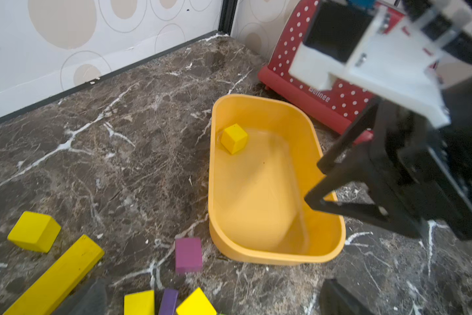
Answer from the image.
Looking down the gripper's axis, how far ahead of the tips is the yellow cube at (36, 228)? 0.118m
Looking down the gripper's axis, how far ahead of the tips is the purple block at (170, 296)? 0.080m
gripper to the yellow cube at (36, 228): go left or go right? Left
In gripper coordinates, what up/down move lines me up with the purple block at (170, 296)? 0.122m down
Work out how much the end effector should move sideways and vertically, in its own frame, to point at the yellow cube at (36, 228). 0.187m left / 0.075m down
